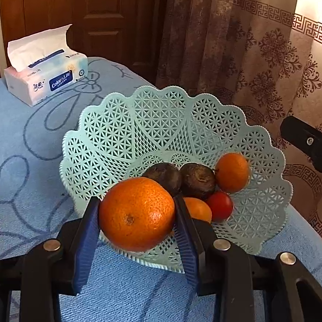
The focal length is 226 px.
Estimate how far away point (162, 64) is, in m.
0.986
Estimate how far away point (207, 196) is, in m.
0.201
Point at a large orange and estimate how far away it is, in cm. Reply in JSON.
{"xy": [137, 214], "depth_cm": 9.9}
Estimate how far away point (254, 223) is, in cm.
17.0
